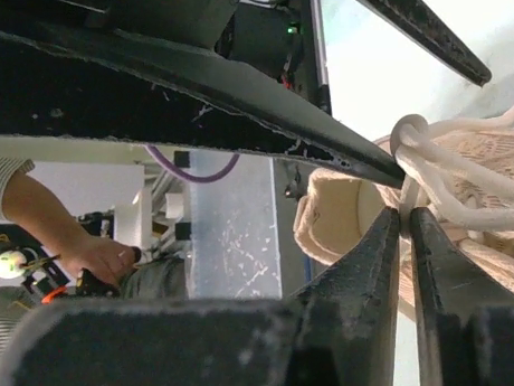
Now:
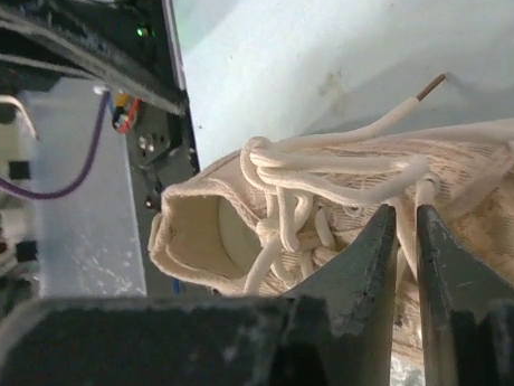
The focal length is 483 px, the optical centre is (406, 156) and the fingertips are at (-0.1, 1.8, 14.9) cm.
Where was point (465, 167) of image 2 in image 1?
out of view
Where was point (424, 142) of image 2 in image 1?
out of view
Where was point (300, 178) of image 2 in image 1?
[450, 163]
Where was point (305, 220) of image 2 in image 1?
[451, 208]
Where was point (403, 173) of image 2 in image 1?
out of view
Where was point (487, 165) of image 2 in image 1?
out of view
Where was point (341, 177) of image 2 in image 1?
[499, 162]
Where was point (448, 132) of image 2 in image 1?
out of view
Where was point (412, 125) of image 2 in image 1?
out of view
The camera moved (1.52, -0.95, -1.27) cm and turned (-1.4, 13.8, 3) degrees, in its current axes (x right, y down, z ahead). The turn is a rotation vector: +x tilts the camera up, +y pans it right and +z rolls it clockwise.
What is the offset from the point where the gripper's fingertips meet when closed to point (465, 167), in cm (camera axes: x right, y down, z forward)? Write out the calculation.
In image 1: out of view, so can't triangulate
Estimated depth: about 15.0 cm
Right of the camera = (x - centre x) * depth / focal length = (465 - 406) * 15.0 / 483 = 1.8 cm
Down from the camera = (y - centre y) * depth / focal length = (167 - 156) * 15.0 / 483 = 0.3 cm
Offset = (right, down, depth) - fingertips = (1.8, 0.3, 15.0) - (-0.1, 1.8, 14.9) = (1.9, -1.5, 0.1) cm
Between the fingers? maybe
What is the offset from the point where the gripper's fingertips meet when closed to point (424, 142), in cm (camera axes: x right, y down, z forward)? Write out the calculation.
In image 1: out of view, so can't triangulate
Estimated depth: about 16.2 cm
Right of the camera = (x - centre x) * depth / focal length = (424 - 406) * 16.2 / 483 = 0.6 cm
Down from the camera = (y - centre y) * depth / focal length = (142 - 156) * 16.2 / 483 = -0.5 cm
Offset = (right, down, depth) - fingertips = (0.6, -0.5, 16.2) - (-0.1, 1.8, 14.9) = (0.7, -2.3, 1.3) cm
Between the fingers? no
